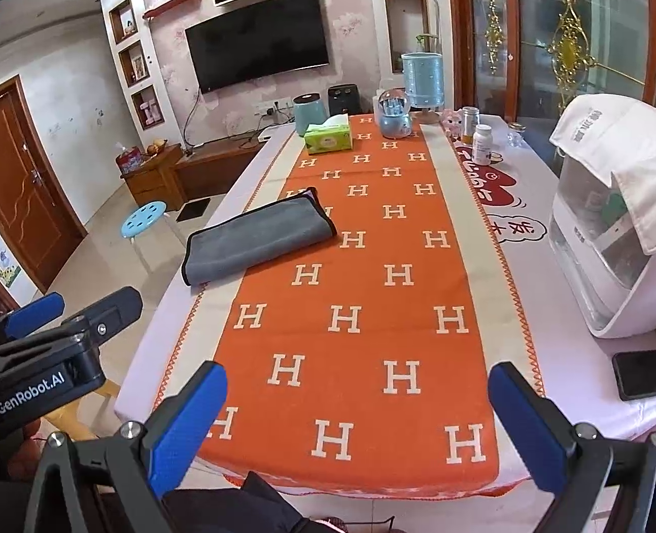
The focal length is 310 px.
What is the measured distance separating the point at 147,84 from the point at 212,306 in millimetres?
2718

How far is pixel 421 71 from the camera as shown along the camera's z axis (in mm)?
820

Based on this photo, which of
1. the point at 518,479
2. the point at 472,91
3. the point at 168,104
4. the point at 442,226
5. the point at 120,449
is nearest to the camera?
the point at 120,449

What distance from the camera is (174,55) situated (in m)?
1.96

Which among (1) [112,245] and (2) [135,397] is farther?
(1) [112,245]

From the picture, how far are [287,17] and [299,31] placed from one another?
0.15 m

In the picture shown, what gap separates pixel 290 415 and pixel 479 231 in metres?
0.44

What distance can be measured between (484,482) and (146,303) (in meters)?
1.97

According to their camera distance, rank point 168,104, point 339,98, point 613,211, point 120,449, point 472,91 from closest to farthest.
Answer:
point 120,449 < point 613,211 < point 472,91 < point 339,98 < point 168,104

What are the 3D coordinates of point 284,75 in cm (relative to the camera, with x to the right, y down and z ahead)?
(-37.4, -151.1, 211.1)

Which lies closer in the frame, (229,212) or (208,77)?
(229,212)

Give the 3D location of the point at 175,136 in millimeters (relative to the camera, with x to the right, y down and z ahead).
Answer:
(-1435, -1192, 2445)

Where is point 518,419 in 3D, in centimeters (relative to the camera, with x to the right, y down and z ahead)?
(6.1, 5.0, 7.8)

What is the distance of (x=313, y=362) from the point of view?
39.5cm

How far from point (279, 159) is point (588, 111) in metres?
0.82

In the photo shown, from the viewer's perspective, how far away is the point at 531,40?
1.984ft

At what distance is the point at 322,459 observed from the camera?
29.9cm

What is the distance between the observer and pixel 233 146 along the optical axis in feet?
7.55

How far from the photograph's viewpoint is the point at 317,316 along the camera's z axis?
0.45 m

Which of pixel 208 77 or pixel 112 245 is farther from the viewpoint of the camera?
pixel 112 245

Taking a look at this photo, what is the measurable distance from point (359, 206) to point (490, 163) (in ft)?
1.28

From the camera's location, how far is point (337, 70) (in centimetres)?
204.8

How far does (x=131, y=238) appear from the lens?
143.1cm
